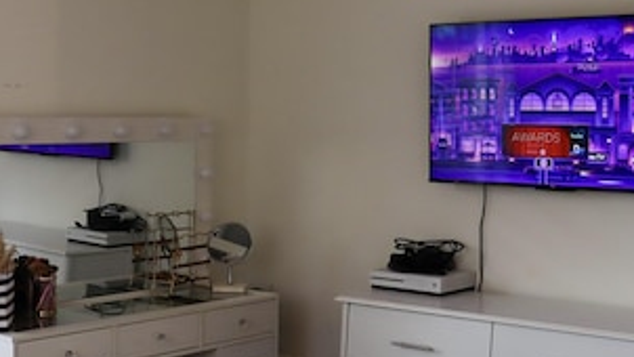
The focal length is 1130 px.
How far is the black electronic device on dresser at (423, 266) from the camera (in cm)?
413.7
